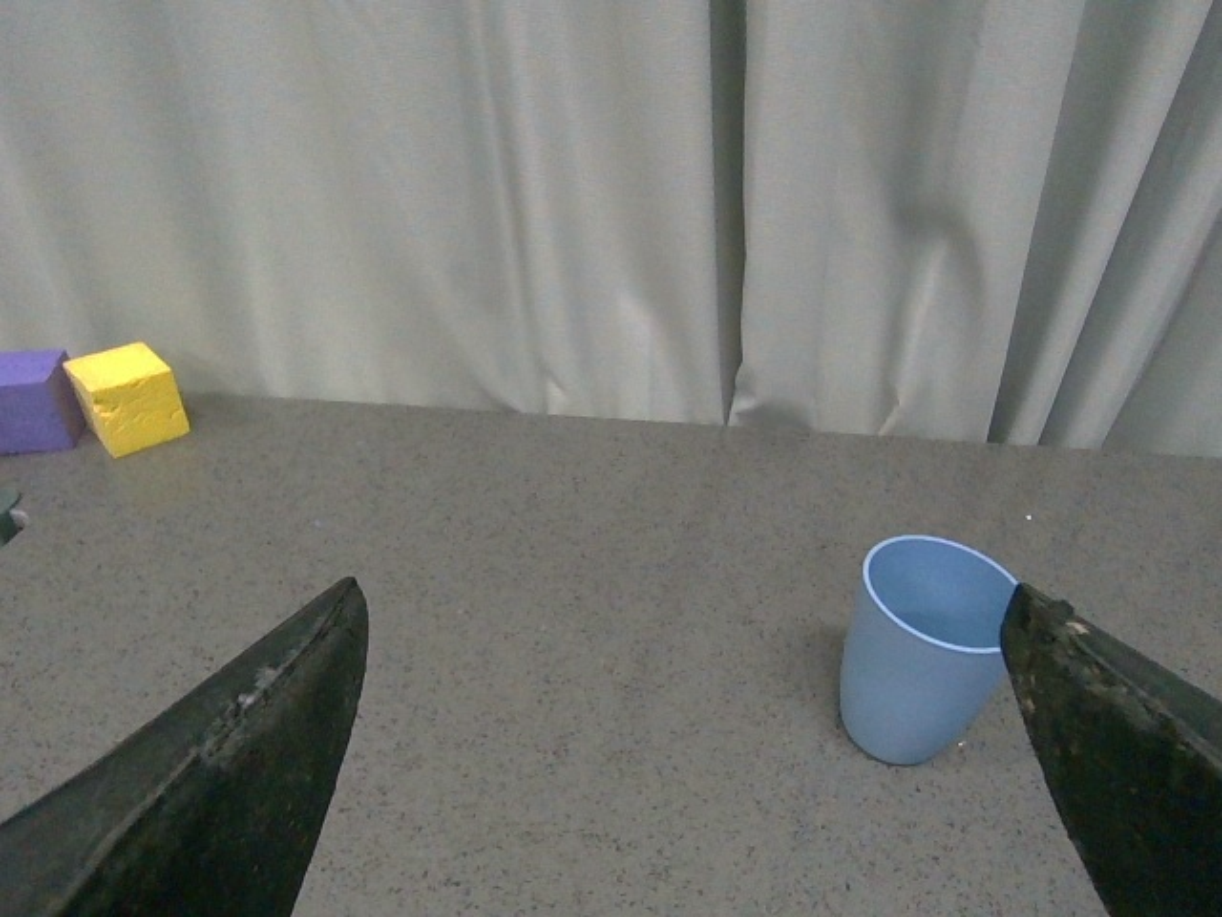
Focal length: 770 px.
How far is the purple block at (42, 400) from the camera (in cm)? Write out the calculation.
Physical span ~ 8.1 cm
Edges: (42, 350), (42, 451)
Span in pixels = 451 - 350 = 101 px
Depth = focal length * physical span / span in pixels = 770 * 8.1 / 101 = 61.8 cm
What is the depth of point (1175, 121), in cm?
54.0
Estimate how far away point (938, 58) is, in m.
0.515
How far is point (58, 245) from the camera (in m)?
0.607
